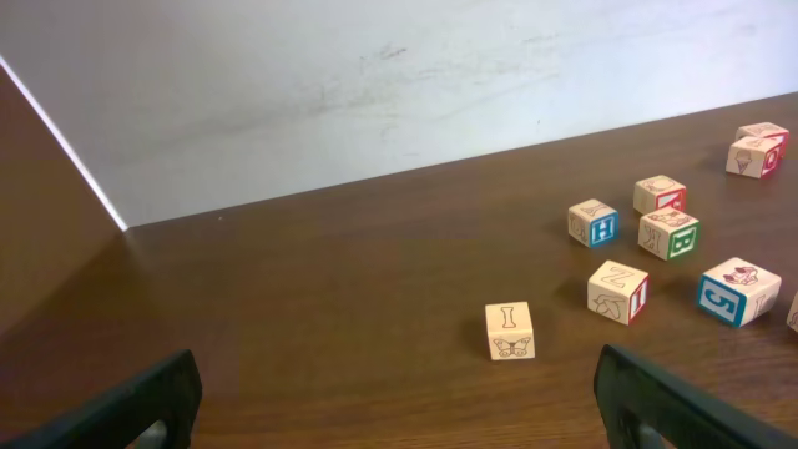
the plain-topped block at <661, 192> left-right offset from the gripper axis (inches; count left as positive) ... -9
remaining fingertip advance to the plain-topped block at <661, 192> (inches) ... 11
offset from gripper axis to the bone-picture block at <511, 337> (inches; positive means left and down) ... (-3, 5)
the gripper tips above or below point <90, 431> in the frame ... above
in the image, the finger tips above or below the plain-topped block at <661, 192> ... below
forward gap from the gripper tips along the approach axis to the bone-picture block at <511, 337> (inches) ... 6
